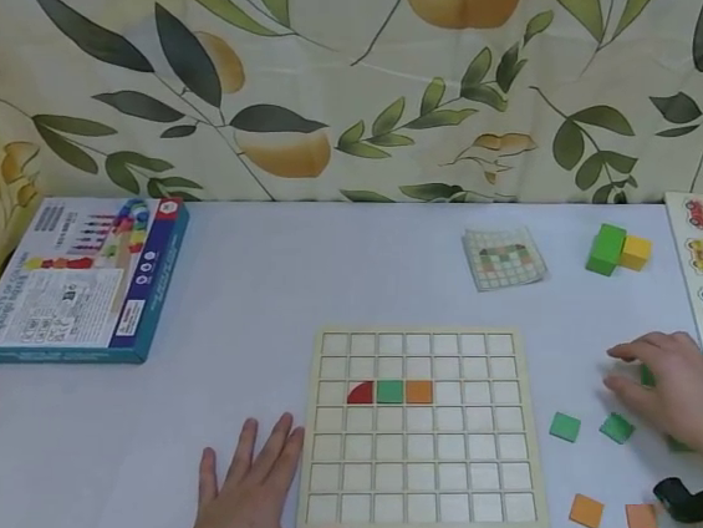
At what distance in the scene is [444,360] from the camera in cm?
62.3

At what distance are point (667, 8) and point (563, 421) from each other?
43.8cm

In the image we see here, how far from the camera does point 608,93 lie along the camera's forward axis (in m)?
0.58

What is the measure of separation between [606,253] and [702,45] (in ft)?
0.87

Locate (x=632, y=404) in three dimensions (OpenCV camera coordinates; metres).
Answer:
(0.260, 0.144, 0.533)

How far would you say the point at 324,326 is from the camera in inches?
25.71

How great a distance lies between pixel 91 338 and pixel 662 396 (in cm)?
54.8

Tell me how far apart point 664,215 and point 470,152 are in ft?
0.92

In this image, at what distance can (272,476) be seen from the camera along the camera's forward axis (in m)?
0.54

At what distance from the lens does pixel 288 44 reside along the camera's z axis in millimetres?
550

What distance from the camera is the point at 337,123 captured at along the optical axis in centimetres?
64.0

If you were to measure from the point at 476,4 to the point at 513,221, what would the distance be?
30.8cm

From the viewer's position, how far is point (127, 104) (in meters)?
0.64

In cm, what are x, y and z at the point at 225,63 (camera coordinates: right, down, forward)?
(-11.9, -21.4, 58.1)

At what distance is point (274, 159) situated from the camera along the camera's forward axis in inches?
27.73

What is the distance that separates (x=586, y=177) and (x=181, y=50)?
1.575 ft

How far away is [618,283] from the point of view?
2.169ft

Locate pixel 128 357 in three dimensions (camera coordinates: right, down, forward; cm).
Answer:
(-22.2, 10.3, 63.3)
